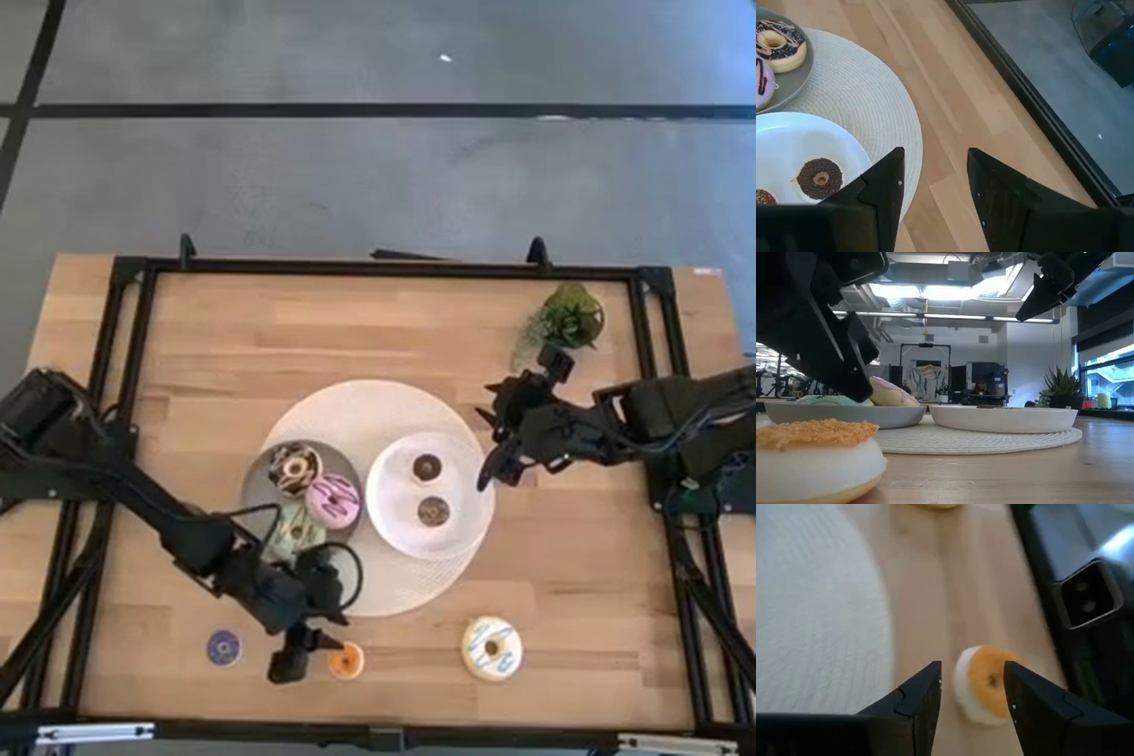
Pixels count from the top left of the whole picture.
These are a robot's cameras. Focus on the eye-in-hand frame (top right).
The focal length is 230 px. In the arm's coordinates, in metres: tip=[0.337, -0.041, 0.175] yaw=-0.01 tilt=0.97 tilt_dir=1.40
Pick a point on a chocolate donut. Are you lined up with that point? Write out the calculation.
Chocolate donut: at (773, 40)
Where the gripper would land, going straight down: (886, 227)
Offset right in the image ≈ -0.175 m
Offset up in the image ≈ 0.216 m
Image right, in the arm's axes = (cos(yaw), sin(yaw)) = (cos(-0.01), sin(-0.01)) = (1.000, -0.010)
Image up, in the arm's axes = (-sin(yaw), cos(yaw)) = (0.010, 1.000)
Move = offset right · image right + offset up · image up = -0.175 · (1.000, -0.010) + 0.216 · (0.010, 1.000) = (-0.173, 0.218) m
Goal = tip + move = (0.337, -0.041) + (-0.173, 0.218) = (0.164, 0.177) m
Length of the move = √((-0.173)² + 0.218²) = 0.278 m
Lined up (within 0.02 m)? 0.278 ≥ 0.02, so no
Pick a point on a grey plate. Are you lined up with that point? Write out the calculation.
Grey plate: at (799, 78)
Where the gripper would land, going straight down: (886, 227)
Offset right in the image ≈ -0.136 m
Offset up in the image ≈ 0.177 m
Image right, in the arm's axes = (cos(yaw), sin(yaw)) = (cos(-0.01), sin(-0.01)) = (1.000, -0.010)
Image up, in the arm's axes = (-sin(yaw), cos(yaw)) = (0.010, 1.000)
Move = offset right · image right + offset up · image up = -0.136 · (1.000, -0.010) + 0.177 · (0.010, 1.000) = (-0.134, 0.178) m
Goal = tip + move = (0.337, -0.041) + (-0.134, 0.178) = (0.203, 0.137) m
Length of the move = √((-0.134)² + 0.178²) = 0.223 m
Lined up (within 0.02 m)? 0.223 ≥ 0.02, so no
